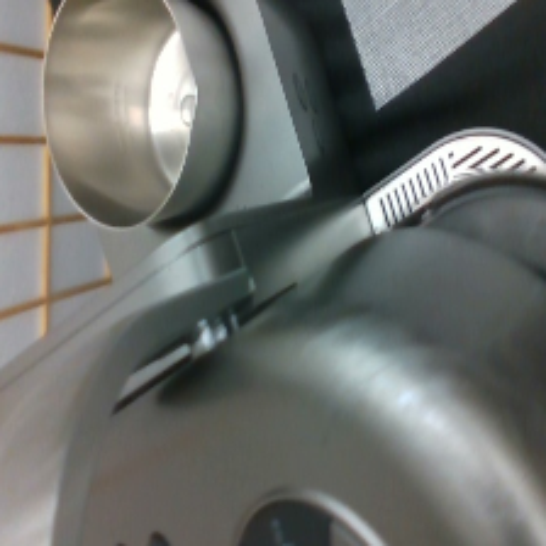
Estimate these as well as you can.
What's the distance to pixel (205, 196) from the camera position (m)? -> roughly 0.342 m
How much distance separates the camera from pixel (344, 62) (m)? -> roughly 0.454 m
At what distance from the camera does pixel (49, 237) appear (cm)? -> roughly 73.4 cm
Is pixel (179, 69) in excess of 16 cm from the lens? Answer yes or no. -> yes
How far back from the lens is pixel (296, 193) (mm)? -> roughly 335 mm
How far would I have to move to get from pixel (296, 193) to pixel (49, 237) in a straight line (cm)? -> roughly 49.3 cm
